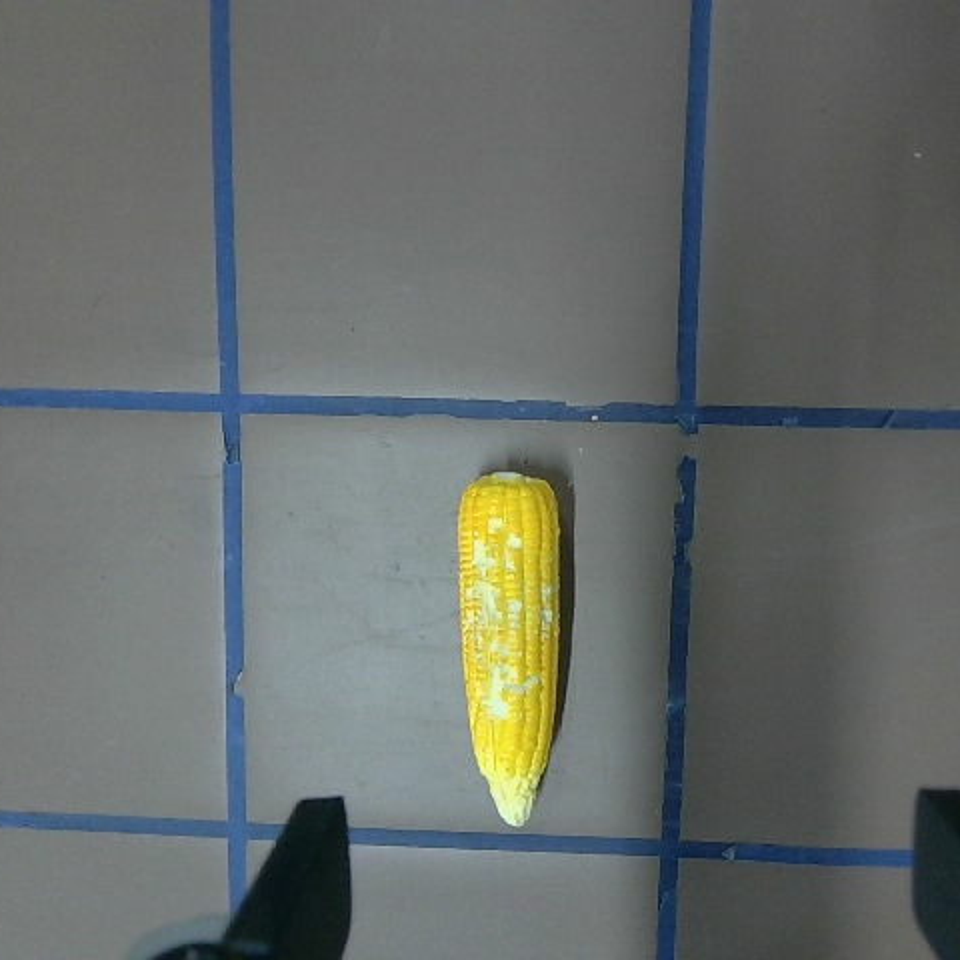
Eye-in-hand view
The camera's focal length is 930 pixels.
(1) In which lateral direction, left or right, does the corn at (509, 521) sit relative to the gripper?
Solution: left
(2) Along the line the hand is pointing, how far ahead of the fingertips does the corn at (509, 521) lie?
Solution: approx. 33.8 centimetres
